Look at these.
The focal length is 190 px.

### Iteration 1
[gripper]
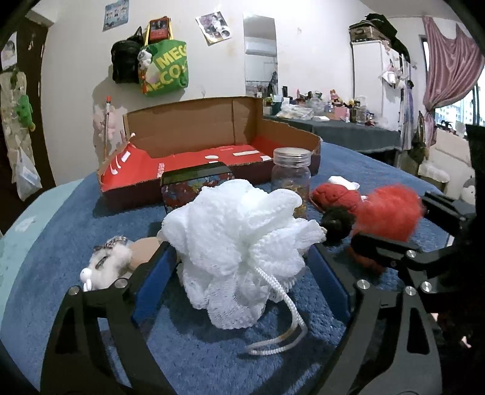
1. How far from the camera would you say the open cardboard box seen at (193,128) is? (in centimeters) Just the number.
45.3

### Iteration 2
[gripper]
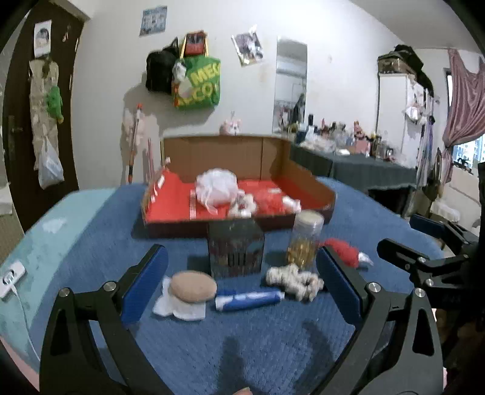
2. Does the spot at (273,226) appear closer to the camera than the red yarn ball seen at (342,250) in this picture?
no
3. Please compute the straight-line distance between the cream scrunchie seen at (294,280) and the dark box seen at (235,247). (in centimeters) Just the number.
8.5
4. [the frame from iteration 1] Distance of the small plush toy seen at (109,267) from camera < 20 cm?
yes
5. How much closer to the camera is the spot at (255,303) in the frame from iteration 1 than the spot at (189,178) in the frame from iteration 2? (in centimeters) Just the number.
42.7
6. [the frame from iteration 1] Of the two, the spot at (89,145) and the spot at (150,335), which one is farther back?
spot at (89,145)
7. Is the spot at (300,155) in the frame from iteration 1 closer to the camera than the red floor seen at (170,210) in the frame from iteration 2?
yes
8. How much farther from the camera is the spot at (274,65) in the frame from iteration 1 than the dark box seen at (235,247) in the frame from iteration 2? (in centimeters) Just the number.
106.2
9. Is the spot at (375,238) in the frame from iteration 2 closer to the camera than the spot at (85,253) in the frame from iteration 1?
no
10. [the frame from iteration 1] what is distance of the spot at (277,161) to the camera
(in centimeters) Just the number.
18.9
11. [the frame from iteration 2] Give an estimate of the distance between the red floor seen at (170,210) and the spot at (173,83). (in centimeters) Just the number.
103.3
